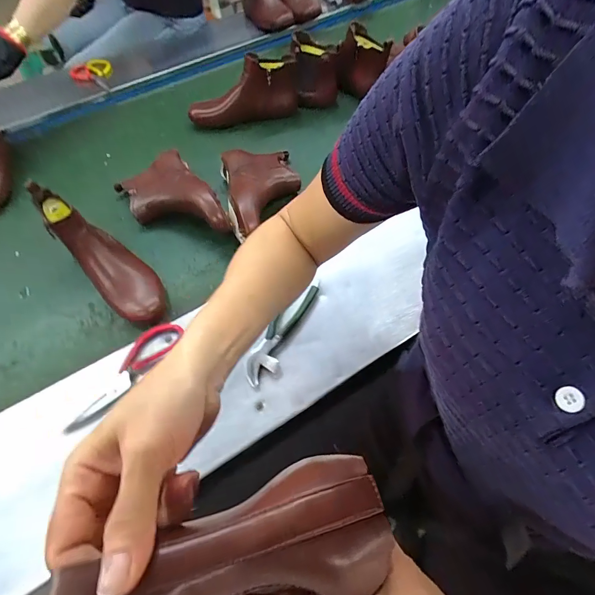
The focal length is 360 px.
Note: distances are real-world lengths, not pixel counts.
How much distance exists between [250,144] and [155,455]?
882 millimetres

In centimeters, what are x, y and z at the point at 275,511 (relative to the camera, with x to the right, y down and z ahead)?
(-1.1, 10.9, 18.0)

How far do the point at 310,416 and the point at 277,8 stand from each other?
1192 millimetres

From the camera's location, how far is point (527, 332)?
0.623 ft

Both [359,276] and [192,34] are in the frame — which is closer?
[359,276]

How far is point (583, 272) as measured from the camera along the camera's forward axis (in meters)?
0.152

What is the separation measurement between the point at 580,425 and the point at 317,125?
822 millimetres

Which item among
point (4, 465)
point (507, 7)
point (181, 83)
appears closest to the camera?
point (507, 7)

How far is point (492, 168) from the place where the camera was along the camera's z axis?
0.186 meters

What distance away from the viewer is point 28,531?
42.2 cm

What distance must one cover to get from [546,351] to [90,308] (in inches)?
25.86

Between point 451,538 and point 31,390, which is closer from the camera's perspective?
point 451,538

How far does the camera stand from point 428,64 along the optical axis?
19.9cm

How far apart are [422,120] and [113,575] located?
276 mm

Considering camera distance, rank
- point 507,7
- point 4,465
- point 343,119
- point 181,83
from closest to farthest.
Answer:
point 507,7, point 4,465, point 343,119, point 181,83

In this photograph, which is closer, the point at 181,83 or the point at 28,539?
the point at 28,539

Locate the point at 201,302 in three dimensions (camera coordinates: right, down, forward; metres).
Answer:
(-0.163, 0.008, 0.608)

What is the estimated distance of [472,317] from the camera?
0.205 meters

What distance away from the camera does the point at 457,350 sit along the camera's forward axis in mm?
218

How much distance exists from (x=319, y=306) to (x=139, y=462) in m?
0.417

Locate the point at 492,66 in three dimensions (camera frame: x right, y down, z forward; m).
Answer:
(0.096, -0.114, 0.177)

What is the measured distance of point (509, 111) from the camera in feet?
0.592

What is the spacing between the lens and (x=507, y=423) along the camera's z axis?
8.12 inches
